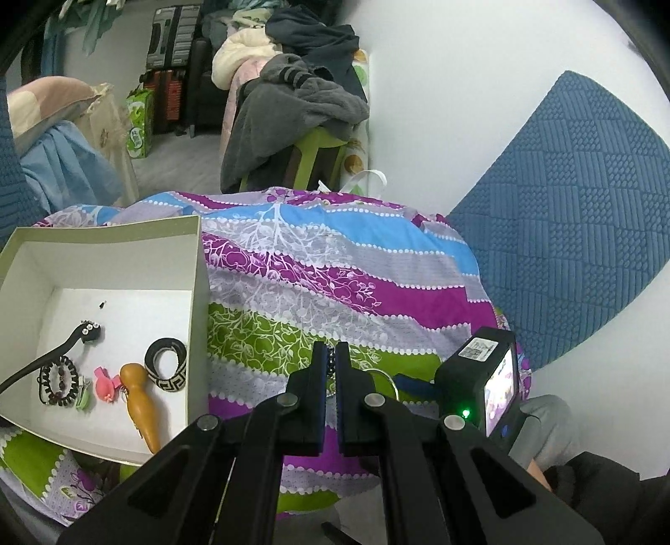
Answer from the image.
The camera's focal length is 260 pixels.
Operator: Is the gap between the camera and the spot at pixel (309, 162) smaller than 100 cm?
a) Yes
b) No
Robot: a) Yes
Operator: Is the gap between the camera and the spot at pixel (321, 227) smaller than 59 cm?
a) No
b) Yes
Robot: b) Yes
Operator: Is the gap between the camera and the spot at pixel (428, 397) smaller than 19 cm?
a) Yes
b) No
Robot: b) No
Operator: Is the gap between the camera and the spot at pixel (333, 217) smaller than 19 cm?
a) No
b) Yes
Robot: a) No
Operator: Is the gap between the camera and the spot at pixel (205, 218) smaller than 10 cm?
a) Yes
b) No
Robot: b) No
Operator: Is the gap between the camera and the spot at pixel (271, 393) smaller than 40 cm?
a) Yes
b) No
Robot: a) Yes
